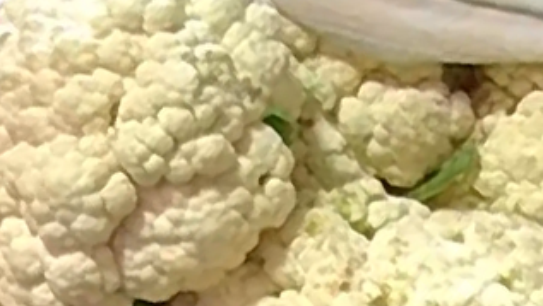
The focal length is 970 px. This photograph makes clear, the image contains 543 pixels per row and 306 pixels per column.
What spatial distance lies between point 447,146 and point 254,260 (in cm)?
15.1

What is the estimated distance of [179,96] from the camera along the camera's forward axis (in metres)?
0.39

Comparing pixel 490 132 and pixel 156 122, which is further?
pixel 490 132

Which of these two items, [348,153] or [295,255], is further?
[348,153]

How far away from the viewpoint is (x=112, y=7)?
407mm

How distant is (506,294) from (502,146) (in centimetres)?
14.3

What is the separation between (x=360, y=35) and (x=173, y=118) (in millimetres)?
143

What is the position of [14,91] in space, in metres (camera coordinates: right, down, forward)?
(-0.112, -0.027, 0.419)

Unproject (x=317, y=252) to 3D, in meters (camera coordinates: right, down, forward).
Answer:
(0.020, 0.044, 0.437)

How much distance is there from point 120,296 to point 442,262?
0.14 metres

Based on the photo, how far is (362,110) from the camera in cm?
53.0

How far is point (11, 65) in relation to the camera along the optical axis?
419 mm

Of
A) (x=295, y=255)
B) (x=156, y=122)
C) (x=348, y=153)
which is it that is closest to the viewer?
(x=156, y=122)

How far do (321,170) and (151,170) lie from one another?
15.5 cm

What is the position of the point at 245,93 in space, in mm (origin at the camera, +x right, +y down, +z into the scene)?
(-11, -25, 414)

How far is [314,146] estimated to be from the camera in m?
0.53

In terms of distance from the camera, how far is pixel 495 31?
1.711ft

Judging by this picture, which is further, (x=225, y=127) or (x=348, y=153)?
(x=348, y=153)

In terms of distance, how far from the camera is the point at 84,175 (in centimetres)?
39.2

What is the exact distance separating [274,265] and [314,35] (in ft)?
0.45

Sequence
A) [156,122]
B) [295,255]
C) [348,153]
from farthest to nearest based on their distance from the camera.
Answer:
1. [348,153]
2. [295,255]
3. [156,122]

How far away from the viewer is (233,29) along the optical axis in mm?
433

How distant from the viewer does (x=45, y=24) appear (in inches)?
16.93
